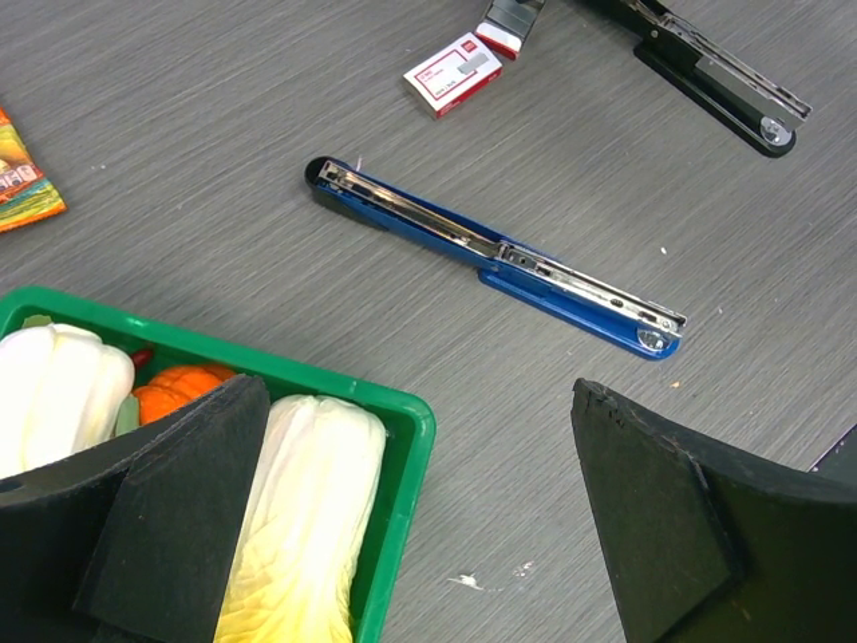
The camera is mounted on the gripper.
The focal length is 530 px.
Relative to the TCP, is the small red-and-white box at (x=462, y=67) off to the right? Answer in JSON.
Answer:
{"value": true}
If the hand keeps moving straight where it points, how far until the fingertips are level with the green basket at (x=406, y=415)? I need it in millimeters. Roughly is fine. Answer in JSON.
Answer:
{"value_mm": 66}
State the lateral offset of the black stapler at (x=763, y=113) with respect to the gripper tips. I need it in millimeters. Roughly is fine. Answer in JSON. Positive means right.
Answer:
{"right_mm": 275}
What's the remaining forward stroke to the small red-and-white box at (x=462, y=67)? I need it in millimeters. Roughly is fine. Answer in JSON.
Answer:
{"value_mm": 324}
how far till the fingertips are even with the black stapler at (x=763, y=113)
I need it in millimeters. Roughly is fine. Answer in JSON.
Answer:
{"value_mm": 315}
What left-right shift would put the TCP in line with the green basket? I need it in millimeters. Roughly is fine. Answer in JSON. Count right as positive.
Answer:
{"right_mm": -9}
